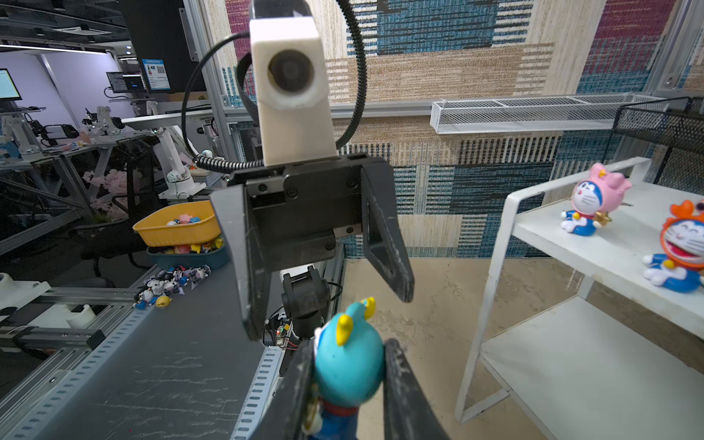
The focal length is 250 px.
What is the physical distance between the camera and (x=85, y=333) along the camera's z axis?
1.789 feet

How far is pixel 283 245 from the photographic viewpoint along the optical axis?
17.9 centimetres

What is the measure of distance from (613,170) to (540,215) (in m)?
0.103

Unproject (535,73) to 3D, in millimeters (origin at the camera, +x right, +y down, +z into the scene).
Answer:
(432, -308, 570)

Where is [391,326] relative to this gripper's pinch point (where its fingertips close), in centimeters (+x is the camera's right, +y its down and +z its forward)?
(9.6, 17.4, 44.7)

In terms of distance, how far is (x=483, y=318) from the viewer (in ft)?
0.918

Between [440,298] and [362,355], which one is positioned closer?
[362,355]

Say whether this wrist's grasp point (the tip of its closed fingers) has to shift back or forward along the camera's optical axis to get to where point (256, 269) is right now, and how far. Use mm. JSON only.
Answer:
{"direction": "forward", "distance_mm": 27}

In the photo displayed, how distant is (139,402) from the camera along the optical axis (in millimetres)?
439

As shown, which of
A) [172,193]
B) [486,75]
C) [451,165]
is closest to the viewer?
[486,75]

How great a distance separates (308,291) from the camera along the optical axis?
0.456 m

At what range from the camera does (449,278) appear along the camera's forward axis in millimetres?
658

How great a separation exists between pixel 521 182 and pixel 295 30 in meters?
0.757

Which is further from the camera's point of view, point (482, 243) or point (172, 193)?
point (172, 193)

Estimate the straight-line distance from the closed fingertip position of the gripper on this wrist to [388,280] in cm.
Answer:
5.3

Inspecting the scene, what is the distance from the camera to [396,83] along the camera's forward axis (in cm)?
60.5

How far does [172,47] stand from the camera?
674mm

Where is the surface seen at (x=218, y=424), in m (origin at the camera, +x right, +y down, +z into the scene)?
(-0.210, 0.315, 0.402)

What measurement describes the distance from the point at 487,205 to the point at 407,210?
22.6 cm

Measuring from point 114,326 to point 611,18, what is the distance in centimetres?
127.0

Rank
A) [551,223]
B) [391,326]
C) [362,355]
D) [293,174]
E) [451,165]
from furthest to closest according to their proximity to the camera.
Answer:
[451,165] → [391,326] → [551,223] → [293,174] → [362,355]

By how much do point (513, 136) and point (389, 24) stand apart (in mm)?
402

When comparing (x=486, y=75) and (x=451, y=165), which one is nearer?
(x=486, y=75)

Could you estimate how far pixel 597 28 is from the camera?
1.718 feet

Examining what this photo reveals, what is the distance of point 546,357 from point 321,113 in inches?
14.26

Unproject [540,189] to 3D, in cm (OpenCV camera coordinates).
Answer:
(17.4, -2.3, 22.4)

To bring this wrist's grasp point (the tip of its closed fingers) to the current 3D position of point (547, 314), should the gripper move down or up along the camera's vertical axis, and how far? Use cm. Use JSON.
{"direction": "down", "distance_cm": 7.7}
